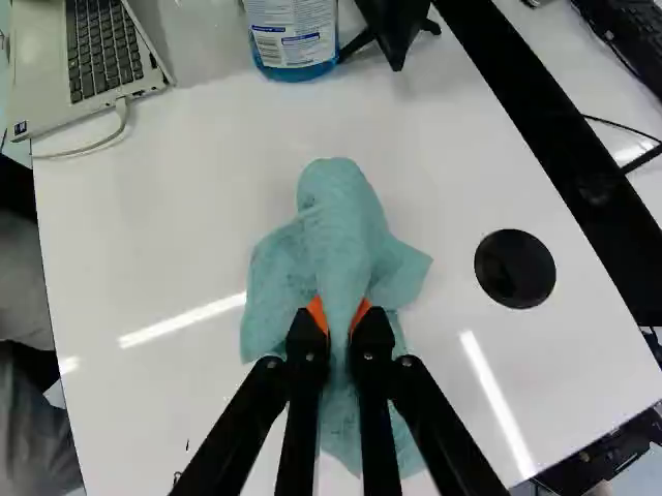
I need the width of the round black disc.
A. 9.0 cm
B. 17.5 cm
A

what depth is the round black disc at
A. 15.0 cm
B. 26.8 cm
B

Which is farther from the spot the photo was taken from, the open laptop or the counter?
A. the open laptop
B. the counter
A

